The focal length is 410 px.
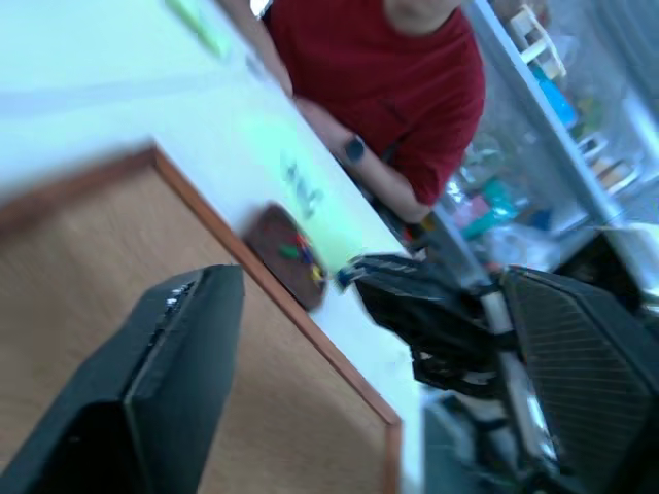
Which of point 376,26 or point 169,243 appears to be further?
point 376,26

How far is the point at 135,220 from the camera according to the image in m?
0.232

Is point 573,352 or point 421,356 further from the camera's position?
point 421,356

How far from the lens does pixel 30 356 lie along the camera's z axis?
0.506ft

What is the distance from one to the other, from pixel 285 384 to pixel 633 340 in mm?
220

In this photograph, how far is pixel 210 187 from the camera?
323mm

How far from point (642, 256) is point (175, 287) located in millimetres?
162

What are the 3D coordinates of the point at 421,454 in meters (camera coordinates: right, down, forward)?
(0.082, 0.184, 0.360)

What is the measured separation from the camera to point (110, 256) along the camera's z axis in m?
0.206

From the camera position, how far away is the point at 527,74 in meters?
1.198

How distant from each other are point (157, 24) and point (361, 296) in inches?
15.85

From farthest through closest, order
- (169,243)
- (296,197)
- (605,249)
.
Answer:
(296,197)
(169,243)
(605,249)

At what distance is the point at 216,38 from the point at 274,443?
18.42 inches

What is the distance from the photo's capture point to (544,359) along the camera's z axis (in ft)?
0.280

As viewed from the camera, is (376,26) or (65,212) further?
(376,26)

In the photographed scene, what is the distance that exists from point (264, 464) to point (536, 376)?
17.0cm

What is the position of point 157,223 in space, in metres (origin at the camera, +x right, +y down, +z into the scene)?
(-0.104, -0.015, 0.245)

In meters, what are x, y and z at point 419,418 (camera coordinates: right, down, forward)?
(0.088, 0.165, 0.393)

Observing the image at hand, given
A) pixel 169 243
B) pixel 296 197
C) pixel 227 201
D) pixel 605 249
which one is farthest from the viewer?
pixel 296 197

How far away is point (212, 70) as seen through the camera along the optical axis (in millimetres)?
456

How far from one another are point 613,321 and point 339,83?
780 mm

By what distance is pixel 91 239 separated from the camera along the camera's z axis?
20.2 centimetres

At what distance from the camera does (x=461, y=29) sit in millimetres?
770
